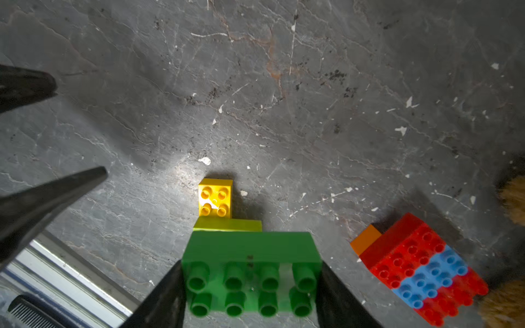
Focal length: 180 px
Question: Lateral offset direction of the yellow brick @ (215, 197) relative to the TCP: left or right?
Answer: Pretty sure it's left.

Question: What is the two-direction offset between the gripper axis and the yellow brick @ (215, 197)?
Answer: Shift 1.5 in left and 0.8 in down.

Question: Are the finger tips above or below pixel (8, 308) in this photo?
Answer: In the photo, the finger tips are above pixel (8, 308).

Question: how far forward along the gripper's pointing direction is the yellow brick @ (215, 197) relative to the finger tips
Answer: Roughly 3.4 in.

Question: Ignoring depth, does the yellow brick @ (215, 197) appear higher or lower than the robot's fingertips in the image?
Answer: The yellow brick @ (215, 197) is higher in the image.

